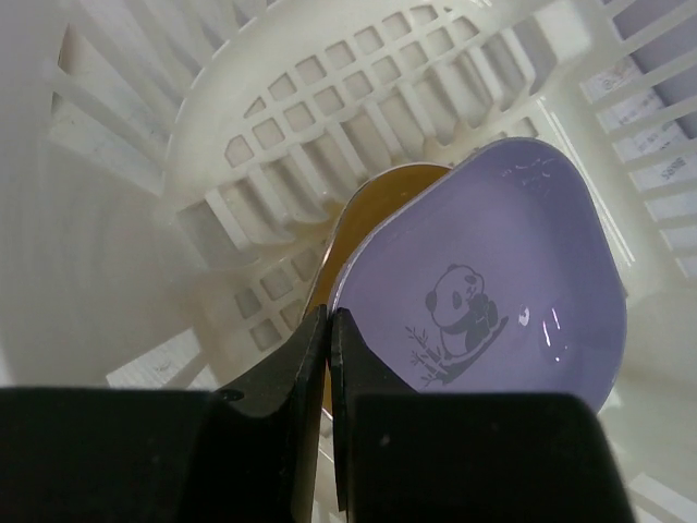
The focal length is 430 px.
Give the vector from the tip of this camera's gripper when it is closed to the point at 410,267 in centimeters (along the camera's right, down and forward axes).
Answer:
(3.2, -1.7, 2.9)

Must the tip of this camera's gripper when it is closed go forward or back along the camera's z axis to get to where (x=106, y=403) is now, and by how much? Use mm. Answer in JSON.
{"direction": "back", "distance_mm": 116}

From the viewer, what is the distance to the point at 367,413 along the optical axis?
3.3 cm

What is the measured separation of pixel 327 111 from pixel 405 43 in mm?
71

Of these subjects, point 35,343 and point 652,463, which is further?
point 652,463

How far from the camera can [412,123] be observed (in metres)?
0.274

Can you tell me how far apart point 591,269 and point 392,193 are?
0.345 ft

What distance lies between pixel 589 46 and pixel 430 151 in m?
0.109

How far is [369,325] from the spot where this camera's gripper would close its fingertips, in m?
0.027

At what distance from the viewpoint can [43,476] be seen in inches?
1.19

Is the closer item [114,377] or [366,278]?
[366,278]

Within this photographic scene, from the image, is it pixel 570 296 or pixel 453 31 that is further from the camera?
pixel 453 31

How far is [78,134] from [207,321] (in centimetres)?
13.1

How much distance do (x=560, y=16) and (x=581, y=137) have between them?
78 millimetres

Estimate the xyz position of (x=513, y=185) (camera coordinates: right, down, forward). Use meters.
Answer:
(0.075, -0.037, 0.193)

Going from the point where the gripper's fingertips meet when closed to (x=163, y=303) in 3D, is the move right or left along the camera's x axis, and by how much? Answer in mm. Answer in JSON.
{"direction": "left", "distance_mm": 102}

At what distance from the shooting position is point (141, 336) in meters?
0.246

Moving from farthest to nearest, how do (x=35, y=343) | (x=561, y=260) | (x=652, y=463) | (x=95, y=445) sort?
1. (x=652, y=463)
2. (x=35, y=343)
3. (x=561, y=260)
4. (x=95, y=445)

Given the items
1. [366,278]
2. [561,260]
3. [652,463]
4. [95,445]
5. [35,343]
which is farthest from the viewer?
[652,463]

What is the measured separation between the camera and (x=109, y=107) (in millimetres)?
246

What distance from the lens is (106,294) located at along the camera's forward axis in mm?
243

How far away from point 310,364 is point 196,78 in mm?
228

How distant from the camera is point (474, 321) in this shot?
191mm

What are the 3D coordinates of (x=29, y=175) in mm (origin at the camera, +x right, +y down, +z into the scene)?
(-180, -52, 237)

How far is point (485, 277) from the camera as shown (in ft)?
0.631

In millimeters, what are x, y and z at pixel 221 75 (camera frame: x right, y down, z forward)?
(-77, -117, 258)

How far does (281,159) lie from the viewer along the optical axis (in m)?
0.260
